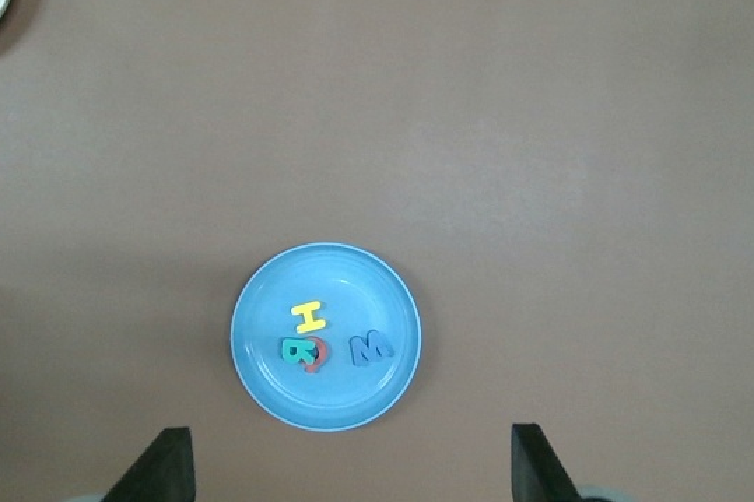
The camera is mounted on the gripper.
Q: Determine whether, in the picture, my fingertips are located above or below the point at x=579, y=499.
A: Above
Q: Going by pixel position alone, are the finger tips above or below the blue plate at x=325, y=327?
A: Below
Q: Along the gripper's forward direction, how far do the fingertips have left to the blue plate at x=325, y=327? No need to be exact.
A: 41 cm
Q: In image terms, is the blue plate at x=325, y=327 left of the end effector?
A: Yep
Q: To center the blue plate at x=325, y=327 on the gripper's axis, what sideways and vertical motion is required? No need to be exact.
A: Left by 5 cm, down by 9 cm
